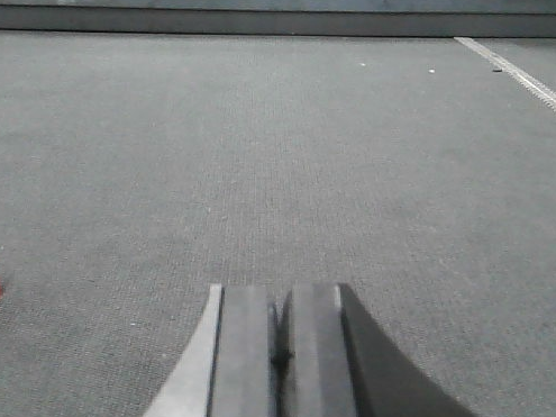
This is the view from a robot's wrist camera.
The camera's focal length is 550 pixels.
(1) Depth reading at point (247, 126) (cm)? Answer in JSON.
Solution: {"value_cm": 56.2}
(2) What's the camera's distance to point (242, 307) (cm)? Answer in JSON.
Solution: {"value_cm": 10.4}
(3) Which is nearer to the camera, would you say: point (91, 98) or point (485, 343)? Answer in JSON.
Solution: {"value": "point (485, 343)"}
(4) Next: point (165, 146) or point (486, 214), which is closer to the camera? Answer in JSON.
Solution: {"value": "point (486, 214)"}
